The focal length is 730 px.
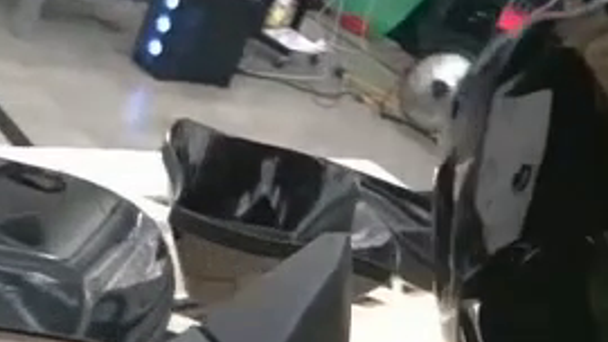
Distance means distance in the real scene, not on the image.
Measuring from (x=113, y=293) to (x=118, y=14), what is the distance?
4049mm

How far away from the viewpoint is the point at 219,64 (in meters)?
3.674

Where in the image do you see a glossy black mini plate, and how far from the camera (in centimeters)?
(588, 138), 12.3 centimeters

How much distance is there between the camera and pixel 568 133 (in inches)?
4.75

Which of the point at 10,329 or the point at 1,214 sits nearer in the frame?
the point at 10,329

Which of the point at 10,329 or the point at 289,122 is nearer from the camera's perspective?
the point at 10,329

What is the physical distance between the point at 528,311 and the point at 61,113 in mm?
2745

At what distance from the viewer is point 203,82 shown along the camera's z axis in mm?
3673

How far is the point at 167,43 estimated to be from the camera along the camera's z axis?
11.378 ft

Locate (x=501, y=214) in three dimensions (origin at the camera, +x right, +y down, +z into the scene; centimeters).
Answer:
(3.3, 0.7, 11.7)

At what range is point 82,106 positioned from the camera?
2836 mm

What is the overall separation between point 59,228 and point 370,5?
5.063 meters

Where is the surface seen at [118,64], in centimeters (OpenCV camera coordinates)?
(-82.7, -48.9, 344.4)

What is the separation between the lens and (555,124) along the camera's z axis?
4.68 inches

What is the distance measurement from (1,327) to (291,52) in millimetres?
4245

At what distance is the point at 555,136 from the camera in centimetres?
11.9

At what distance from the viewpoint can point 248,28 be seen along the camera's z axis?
3.653 meters

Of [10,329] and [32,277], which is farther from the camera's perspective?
[32,277]
